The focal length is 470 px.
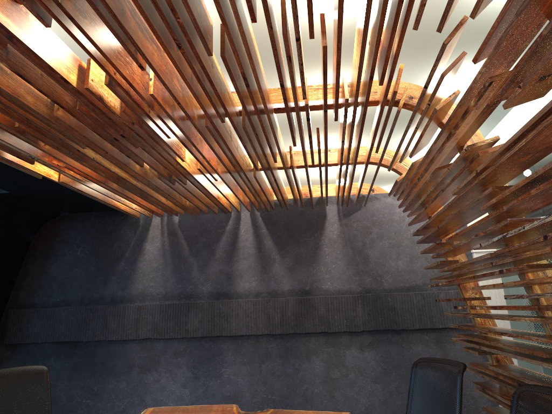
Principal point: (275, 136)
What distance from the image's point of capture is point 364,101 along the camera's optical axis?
10.7 ft

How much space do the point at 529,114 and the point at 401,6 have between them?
3.24 meters

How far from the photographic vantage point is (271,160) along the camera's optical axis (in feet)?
15.6

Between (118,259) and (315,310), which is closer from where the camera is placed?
(315,310)

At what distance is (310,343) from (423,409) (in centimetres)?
299

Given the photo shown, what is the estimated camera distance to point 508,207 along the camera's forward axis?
8.46ft

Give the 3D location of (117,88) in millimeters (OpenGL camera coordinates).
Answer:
(-988, 299, -2943)

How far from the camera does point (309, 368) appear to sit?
605 centimetres

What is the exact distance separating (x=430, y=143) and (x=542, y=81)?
420cm

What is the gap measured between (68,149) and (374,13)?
9.15ft

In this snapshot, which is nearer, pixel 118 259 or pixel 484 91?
pixel 484 91

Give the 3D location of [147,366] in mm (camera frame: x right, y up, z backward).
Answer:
(-1703, -3056, -6261)

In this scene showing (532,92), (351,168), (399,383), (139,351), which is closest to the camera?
(532,92)

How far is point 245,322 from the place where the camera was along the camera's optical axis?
6.30 metres

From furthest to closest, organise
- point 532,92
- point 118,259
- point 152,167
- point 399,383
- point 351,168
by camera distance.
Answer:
point 118,259 → point 399,383 → point 351,168 → point 152,167 → point 532,92

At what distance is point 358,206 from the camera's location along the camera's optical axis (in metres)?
6.68

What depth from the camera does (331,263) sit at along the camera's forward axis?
21.2ft

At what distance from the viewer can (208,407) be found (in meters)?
4.14

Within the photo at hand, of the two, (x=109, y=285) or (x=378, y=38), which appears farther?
(x=109, y=285)

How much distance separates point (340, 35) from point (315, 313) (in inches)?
188

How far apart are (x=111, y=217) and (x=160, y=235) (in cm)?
83

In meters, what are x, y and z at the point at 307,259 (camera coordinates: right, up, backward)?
(0.43, -1.70, -6.51)

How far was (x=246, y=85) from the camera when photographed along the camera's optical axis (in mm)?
2935
